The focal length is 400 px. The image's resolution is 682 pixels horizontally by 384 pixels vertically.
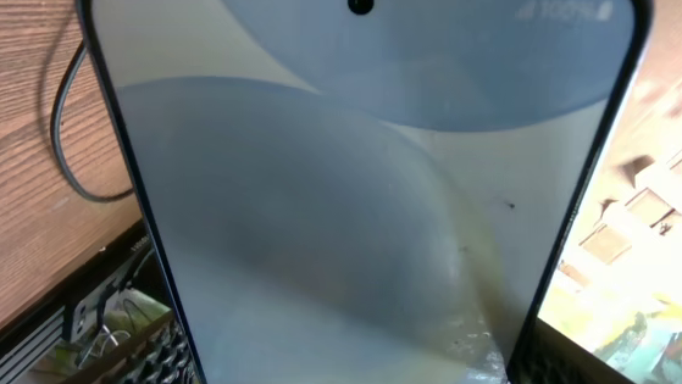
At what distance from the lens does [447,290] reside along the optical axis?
0.254 ft

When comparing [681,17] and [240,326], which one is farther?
[681,17]

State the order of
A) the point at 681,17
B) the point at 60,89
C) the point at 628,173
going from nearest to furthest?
the point at 60,89 < the point at 681,17 < the point at 628,173

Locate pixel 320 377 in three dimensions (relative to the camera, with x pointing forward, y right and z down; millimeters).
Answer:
(95, -5, 44)

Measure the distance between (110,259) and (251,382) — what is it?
1.246 feet

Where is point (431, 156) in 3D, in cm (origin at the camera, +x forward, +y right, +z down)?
(6.4, 1.5, -0.6)

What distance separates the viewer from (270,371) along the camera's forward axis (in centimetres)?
9.4

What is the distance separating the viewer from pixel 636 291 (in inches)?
36.87

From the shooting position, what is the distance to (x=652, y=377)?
1060mm

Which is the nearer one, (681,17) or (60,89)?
(60,89)

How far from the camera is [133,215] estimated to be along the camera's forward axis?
440 mm

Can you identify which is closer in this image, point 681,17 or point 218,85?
point 218,85

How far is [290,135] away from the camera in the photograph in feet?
0.214

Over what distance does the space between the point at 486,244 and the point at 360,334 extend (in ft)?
0.111

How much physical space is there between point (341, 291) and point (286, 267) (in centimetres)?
1.2

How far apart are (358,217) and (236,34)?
36 mm

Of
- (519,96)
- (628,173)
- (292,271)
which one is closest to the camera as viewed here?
(519,96)

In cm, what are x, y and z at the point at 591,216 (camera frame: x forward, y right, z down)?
(87.2, 57.1, 5.6)

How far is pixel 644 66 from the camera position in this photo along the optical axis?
2.303 feet

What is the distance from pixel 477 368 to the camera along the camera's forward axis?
8.7 centimetres

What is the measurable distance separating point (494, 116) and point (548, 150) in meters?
0.011

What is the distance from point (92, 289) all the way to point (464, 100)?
429 millimetres

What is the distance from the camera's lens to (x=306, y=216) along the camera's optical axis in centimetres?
7.2
